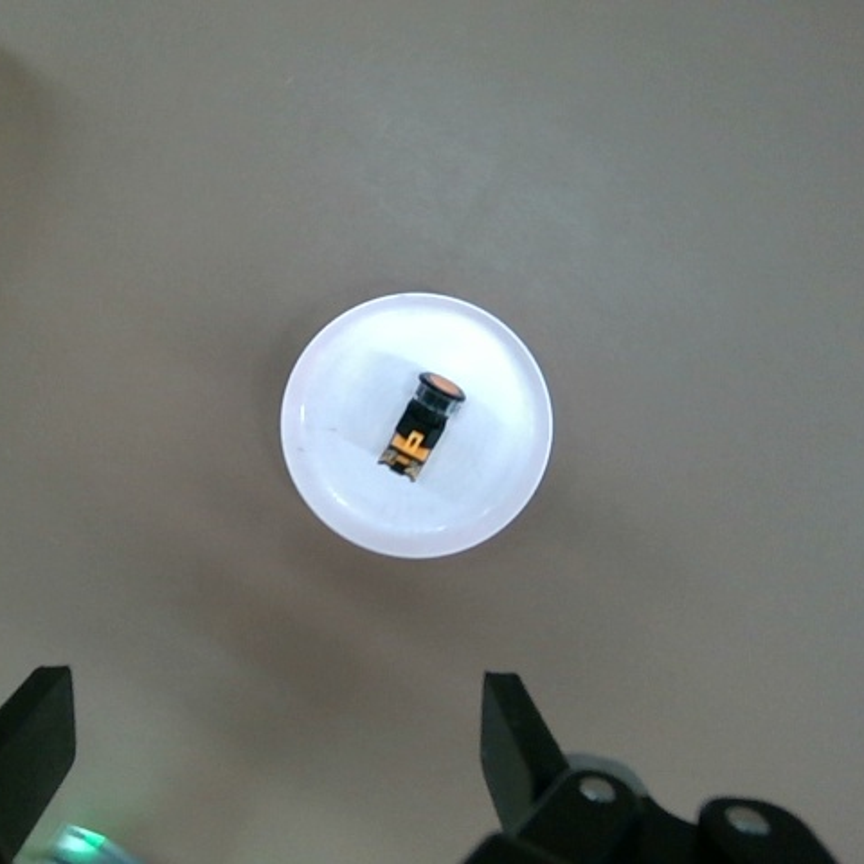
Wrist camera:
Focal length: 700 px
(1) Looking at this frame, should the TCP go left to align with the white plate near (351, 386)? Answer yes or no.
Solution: no
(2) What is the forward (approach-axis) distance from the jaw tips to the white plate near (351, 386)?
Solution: ~34.1 cm
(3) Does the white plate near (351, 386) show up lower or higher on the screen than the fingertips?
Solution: higher
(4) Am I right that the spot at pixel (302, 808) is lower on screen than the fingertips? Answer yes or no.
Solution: yes
